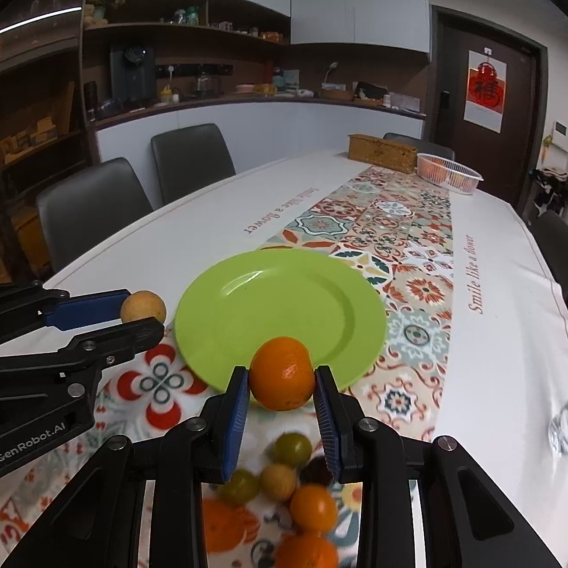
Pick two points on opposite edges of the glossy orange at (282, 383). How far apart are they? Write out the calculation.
Physical span ≈ 3.2 cm
Edges: (272, 339), (289, 410)
Span in pixels = √((289 - 272)² + (410 - 339)²) = 73 px
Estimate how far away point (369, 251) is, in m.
0.393
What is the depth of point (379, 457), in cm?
6.1
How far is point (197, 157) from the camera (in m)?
0.972
